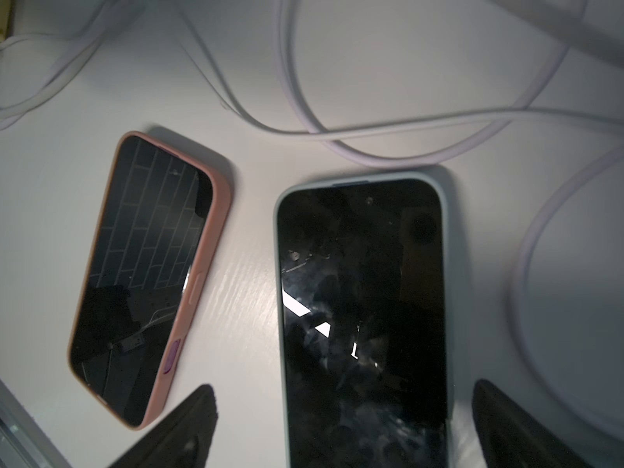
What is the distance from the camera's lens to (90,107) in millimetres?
181

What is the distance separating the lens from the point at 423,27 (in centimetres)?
10.6

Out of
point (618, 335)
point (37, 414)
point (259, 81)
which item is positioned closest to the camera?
point (618, 335)

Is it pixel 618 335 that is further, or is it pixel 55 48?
pixel 55 48

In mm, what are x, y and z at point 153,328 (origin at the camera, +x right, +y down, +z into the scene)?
(-86, 48, 152)

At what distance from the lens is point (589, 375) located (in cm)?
8.3

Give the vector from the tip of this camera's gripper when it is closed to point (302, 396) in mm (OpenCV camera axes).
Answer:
(-14, 15, 25)

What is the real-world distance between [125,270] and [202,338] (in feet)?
0.186

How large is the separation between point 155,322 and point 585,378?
0.639 ft

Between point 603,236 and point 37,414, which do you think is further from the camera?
point 37,414

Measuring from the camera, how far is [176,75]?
0.155m

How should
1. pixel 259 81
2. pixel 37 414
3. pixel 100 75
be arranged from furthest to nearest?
pixel 37 414 > pixel 100 75 > pixel 259 81

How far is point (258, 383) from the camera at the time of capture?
137 millimetres

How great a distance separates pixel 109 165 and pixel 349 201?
157 mm

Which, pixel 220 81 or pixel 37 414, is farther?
pixel 37 414

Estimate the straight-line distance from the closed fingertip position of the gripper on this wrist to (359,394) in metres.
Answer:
0.020

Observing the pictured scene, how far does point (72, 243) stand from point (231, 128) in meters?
0.138

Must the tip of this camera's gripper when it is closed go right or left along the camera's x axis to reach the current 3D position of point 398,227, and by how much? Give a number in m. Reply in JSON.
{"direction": "right", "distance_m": 0.025}

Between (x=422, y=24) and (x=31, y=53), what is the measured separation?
25.1 cm

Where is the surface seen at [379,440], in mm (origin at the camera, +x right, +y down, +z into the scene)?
(29, 80, 105)

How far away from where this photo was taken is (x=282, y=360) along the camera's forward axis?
12.2cm

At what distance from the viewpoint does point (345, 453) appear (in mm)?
110

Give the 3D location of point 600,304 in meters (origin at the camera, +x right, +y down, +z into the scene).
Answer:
(0.102, 0.023, 0.082)

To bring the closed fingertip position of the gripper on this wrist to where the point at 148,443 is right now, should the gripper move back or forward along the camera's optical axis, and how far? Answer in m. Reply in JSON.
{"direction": "back", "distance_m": 0.022}

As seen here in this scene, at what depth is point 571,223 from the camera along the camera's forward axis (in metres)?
0.086

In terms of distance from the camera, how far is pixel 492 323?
95 millimetres
